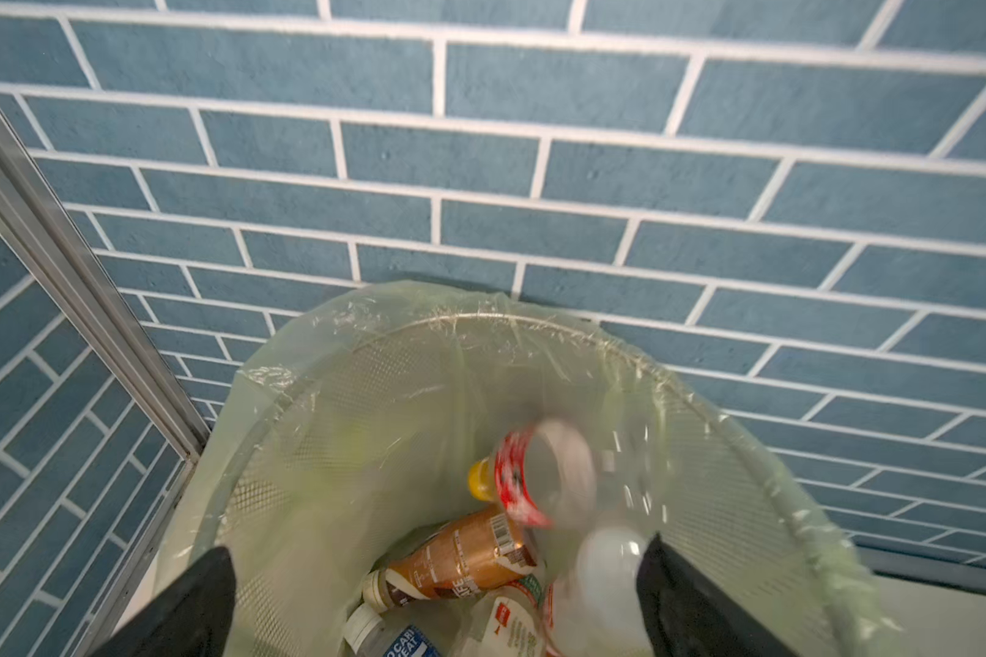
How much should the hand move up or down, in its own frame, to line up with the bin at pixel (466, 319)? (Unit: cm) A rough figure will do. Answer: 3 cm down.
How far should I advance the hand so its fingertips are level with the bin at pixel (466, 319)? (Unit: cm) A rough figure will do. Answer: ~18 cm.
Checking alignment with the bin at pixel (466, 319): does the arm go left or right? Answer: Right.
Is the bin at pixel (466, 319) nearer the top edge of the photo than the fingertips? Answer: Yes.
